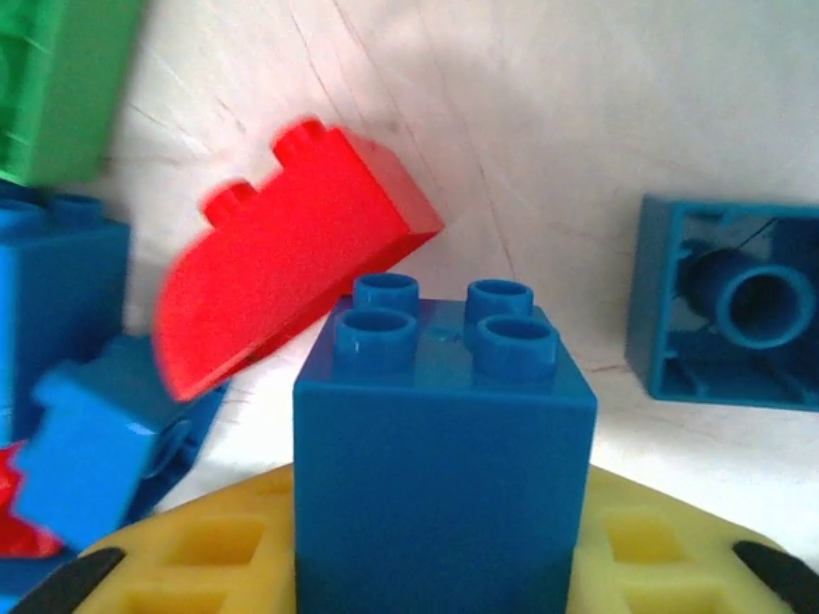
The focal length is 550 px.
- Stretching a string straight from the camera to each, which of the hollow blue brick @ column 755, row 305 or the blue cube @ column 443, row 419 needs less string?
- the blue cube
- Passing an item from the spot of the red brick @ column 297, row 256 to the spot of the blue cube @ column 443, row 419, which image direction does it move: right or left?
- right
- If the red brick @ column 297, row 256 stays put and the hollow blue brick @ column 755, row 305 is nudged so they separate, which way is the hollow blue brick @ column 755, row 305 nudged, left or right, as the camera sees it?
- right
- If the hollow blue brick @ column 755, row 305 were nudged away from the picture's centre line, which way would it travel, right or left?
- right
